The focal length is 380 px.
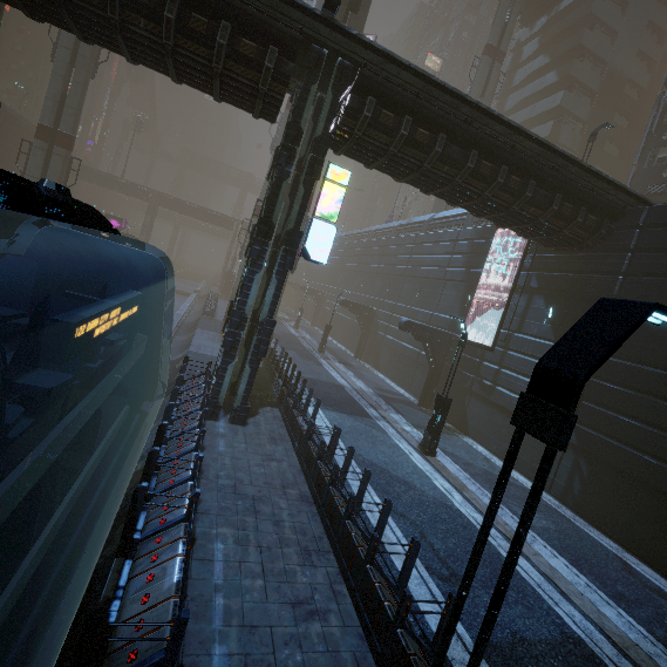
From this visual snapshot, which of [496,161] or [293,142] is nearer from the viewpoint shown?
[293,142]

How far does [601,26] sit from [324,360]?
141 ft

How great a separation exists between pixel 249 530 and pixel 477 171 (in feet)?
42.6

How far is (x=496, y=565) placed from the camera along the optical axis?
9.29 m

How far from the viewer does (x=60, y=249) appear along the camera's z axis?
609cm

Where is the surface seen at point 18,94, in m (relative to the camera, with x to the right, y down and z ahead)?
(-50.10, -38.09, 58.65)

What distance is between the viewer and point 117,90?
77019mm

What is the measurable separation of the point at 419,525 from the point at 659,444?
28.1 ft

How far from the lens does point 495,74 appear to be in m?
34.0

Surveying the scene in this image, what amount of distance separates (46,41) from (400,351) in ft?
250

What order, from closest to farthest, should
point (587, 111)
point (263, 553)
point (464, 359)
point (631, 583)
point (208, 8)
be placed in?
point (263, 553)
point (208, 8)
point (631, 583)
point (464, 359)
point (587, 111)

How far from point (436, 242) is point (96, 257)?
2525 centimetres

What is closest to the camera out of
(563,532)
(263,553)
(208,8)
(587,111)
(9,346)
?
(9,346)

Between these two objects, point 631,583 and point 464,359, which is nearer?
point 631,583

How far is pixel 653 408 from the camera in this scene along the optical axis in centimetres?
1242

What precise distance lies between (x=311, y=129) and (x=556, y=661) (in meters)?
16.0

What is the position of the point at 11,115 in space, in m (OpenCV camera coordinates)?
(-35.62, -24.16, 40.89)

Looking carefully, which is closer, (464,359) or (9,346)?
(9,346)

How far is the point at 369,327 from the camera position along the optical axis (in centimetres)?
3451

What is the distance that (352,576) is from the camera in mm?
7080

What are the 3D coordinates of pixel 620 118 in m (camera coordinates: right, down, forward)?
(30.35, -22.71, 38.55)

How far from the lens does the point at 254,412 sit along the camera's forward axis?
46.6 feet

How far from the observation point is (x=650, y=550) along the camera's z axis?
38.9ft
